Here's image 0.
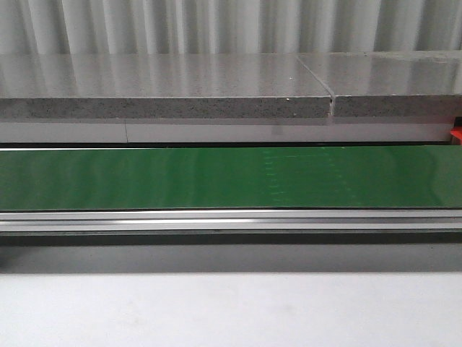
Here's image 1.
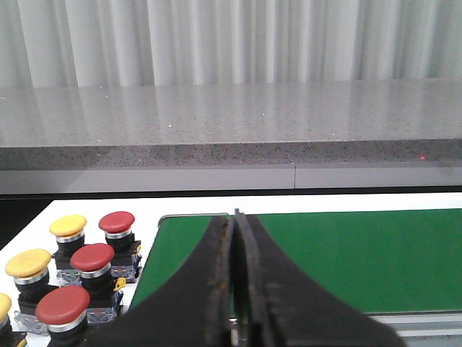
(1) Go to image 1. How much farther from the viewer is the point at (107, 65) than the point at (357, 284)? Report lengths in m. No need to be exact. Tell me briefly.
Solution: Around 0.81 m deeper.
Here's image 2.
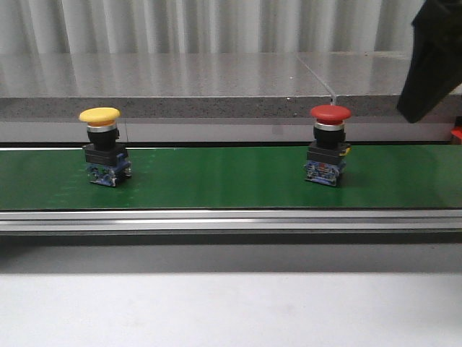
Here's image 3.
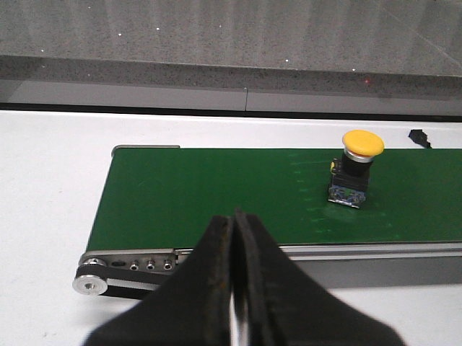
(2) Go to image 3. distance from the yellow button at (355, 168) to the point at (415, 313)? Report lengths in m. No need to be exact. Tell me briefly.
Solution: Around 0.16 m, point to point.
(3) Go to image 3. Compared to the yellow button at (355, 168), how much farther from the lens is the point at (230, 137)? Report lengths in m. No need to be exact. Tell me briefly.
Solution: 0.23 m behind.
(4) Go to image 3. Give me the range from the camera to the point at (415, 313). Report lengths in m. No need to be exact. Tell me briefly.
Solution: Around 0.35 m.
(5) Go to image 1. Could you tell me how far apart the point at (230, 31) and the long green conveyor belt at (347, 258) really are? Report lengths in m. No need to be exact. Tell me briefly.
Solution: Looks like 0.86 m.
